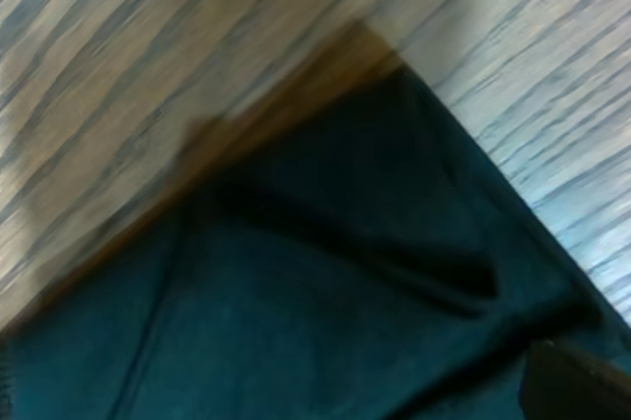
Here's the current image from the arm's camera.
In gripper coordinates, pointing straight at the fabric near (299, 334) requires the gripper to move down.
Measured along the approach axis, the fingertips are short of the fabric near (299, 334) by 50 mm.
